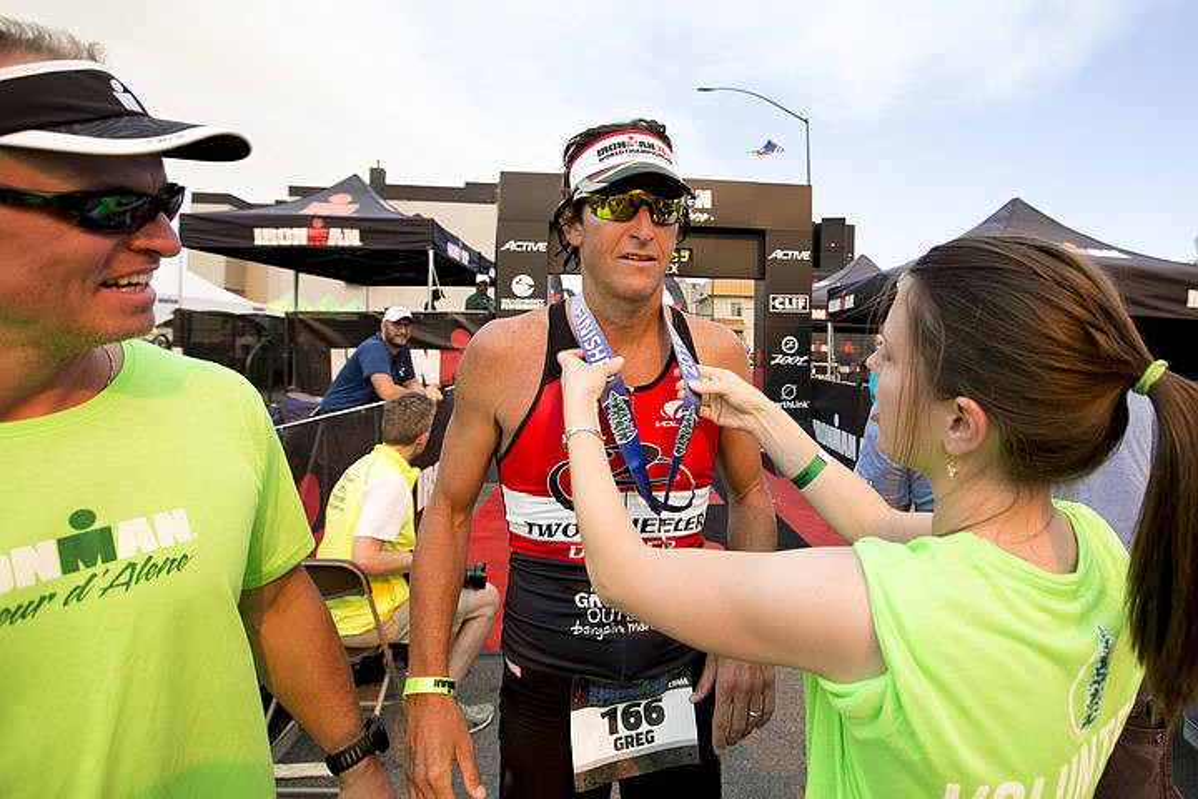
Q1. Measured side to side, is the race bib larger than 0.3ft?
[a] No
[b] Yes
A1. [b] Yes

Q2. Work out which of the race bib and the man in yellow shirt at [393, 543] is closer to the camera.
[a] the man in yellow shirt
[b] the race bib
A2. [b] the race bib

Q3. I'd like to know the distance between the black and white visor cap at [626, 165] and the race bib at [631, 728].
[a] 6ft
[b] 3ft
[c] 2ft
[d] 12ft
A3. [b] 3ft

